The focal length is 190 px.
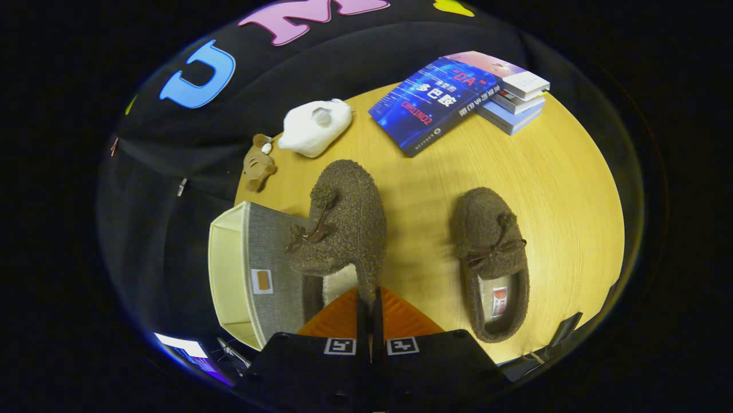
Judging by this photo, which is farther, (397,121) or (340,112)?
(340,112)

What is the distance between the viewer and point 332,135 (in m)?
0.396

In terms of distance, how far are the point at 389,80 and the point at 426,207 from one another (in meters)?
0.498

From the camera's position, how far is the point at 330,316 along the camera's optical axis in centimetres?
9.6

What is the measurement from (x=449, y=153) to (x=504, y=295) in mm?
278

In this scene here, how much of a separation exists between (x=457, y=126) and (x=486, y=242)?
267 millimetres

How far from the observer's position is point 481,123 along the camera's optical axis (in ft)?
0.933

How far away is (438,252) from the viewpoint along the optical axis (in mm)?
274

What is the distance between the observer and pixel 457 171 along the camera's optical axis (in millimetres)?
287

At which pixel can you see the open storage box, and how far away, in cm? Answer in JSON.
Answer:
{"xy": [252, 275], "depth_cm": 20.9}

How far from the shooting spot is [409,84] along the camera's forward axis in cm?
31.1

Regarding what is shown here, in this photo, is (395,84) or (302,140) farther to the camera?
(395,84)

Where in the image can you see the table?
(561, 189)

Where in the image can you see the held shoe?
[343, 223]

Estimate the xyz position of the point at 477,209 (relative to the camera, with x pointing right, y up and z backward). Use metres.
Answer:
(0.131, 0.006, -0.205)

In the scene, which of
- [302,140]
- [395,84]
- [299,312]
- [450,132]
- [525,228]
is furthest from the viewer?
[395,84]

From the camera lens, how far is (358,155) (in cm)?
39.4

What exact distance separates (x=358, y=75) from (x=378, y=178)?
0.423 meters

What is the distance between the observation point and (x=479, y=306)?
18.0cm

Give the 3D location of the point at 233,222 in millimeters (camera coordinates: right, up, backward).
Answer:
(-289, -21, -318)
